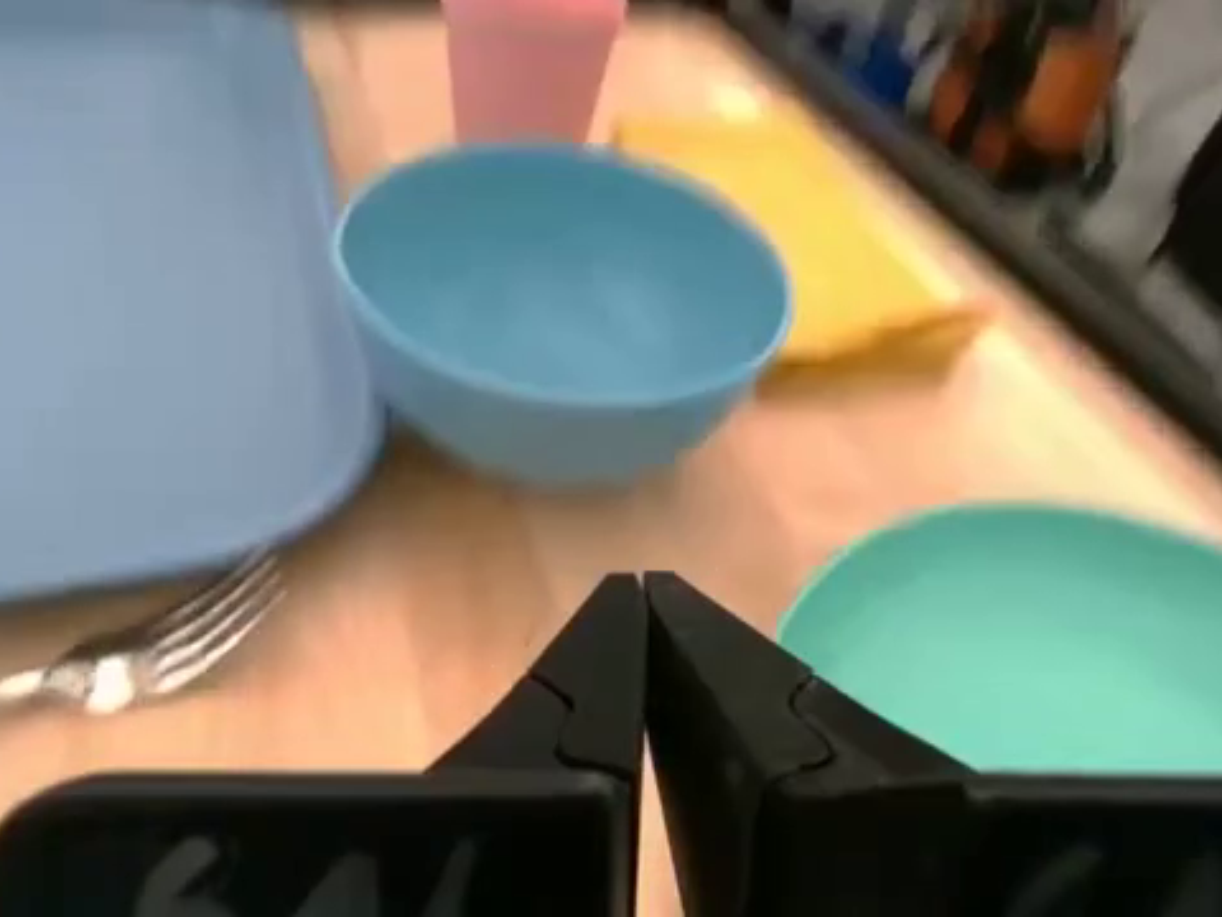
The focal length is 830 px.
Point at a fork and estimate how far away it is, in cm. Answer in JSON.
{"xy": [19, 686], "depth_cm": 21.6}
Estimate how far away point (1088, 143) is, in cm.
249.0
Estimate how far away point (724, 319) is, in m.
0.29
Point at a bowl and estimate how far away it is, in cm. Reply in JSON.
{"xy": [558, 304], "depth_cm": 32.6}
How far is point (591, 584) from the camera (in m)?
0.27
